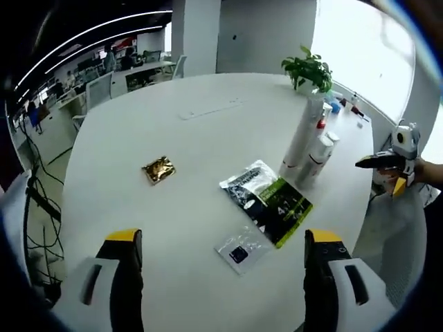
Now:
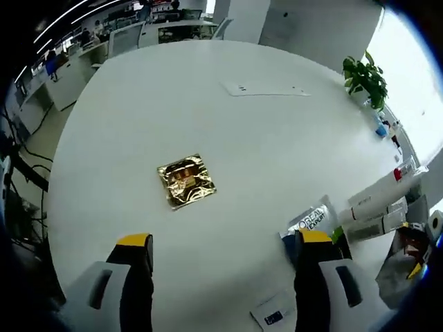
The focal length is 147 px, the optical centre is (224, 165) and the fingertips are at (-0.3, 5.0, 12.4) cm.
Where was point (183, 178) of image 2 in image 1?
[157, 168]
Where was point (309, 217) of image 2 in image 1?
[245, 174]
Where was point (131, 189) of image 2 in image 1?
[125, 181]
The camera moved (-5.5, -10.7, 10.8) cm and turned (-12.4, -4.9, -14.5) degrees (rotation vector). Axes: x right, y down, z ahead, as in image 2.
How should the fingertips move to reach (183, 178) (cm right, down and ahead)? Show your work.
Same point in image 1: (157, 168)
Lens distortion: small
With the camera's turn undone = (157, 168) rotated by (12.4, 4.9, 14.5) degrees = (175, 121)
Parallax in y = 121 - 178 = -57 px
Pixels from centre = 121 - 165 = -44 px
Depth = (focal length * move down - pixels from centre * move ahead) / parallax = (147 * (-10.7) - (-44) * 10.8) / (-57) = (-1572.9 - (-475.2)) / (-57) = -1097.7 / (-57) = 19.3 cm
Right of the camera: about -5.5 cm
Down from the camera: about 1.6 cm
From the fingertips = (right, down, depth) - fingertips = (-5.5, 1.6, 19.3) - (-0.3, 5.0, 12.4) = (-5.2, -3.4, 6.9) cm
Between the fingers? no
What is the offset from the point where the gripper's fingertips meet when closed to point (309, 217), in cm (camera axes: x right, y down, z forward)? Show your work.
Same point in image 1: (245, 174)
Lens distortion: too large to triangulate
Depth by eye: about 18.1 cm
Right of the camera: about 12.6 cm
Down from the camera: about 7.6 cm
From the fingertips = (right, down, depth) - fingertips = (12.6, 7.6, 18.1) - (-0.3, 5.0, 12.4) = (12.9, 2.6, 5.7) cm
Between the fingers? no
